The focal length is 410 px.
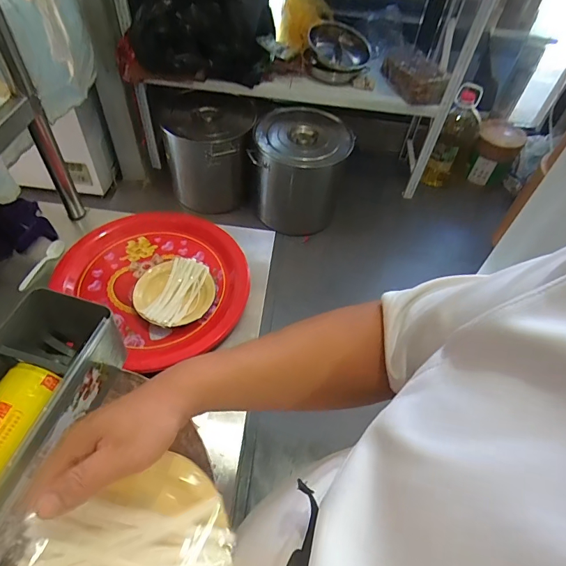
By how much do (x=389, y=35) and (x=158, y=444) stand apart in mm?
2320

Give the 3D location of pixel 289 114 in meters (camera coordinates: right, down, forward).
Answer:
(0.031, -0.793, 1.919)

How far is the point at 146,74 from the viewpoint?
1.619m

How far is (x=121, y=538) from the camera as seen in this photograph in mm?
329

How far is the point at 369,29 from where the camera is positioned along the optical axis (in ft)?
6.423

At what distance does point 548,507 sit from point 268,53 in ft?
6.223

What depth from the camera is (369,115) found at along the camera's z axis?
2136 millimetres

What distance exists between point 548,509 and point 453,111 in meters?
2.622

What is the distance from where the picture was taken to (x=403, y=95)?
2.001 m

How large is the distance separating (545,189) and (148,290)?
61.51 inches

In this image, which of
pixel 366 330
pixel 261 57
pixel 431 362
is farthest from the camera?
pixel 261 57

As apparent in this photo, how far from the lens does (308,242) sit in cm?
204.5

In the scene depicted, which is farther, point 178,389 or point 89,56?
point 89,56

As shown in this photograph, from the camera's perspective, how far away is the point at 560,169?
1.522 metres

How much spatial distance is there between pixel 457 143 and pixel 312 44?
47.60 inches

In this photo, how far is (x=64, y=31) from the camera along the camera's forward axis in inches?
52.34

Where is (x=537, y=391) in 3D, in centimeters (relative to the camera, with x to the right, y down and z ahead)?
(13.2, 5.6, 21.1)

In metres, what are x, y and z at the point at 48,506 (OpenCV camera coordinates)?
(-0.161, 0.154, 0.280)

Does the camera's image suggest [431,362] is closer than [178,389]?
Yes

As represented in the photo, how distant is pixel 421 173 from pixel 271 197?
1.129 metres

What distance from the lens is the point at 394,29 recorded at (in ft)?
6.942

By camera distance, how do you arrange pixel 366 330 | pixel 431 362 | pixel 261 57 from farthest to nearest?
pixel 261 57 > pixel 366 330 > pixel 431 362

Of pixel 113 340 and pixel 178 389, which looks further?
pixel 113 340
